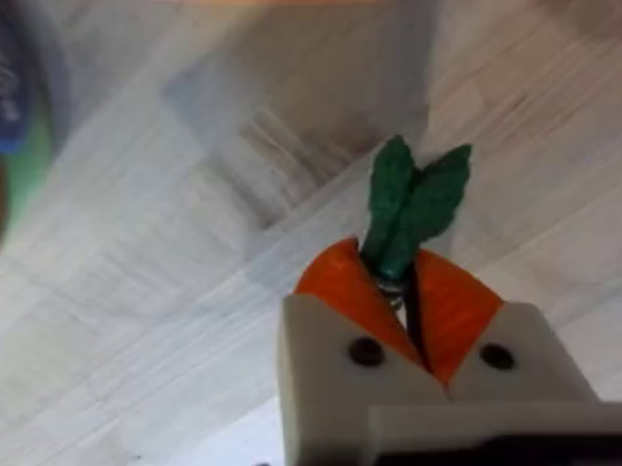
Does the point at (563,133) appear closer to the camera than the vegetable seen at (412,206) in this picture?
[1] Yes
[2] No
2
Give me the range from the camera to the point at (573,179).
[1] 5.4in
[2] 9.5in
2
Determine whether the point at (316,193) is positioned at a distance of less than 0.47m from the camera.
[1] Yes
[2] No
1
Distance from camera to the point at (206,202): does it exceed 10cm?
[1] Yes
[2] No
1
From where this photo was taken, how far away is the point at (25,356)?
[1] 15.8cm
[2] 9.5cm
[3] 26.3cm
3
